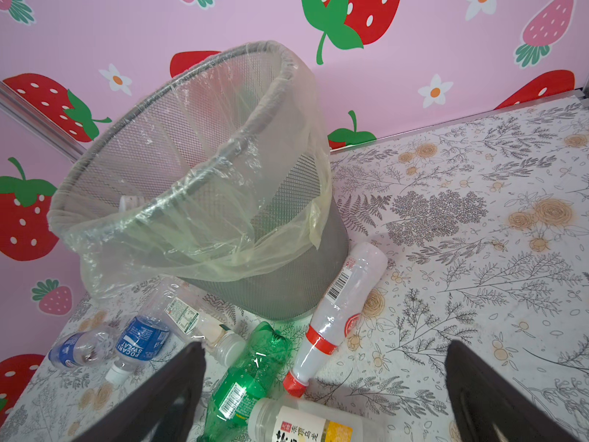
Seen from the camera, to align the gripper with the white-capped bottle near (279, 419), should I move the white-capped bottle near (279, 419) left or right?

Right

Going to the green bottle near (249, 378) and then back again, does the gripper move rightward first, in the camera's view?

No

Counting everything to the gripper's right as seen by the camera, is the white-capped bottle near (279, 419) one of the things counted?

No

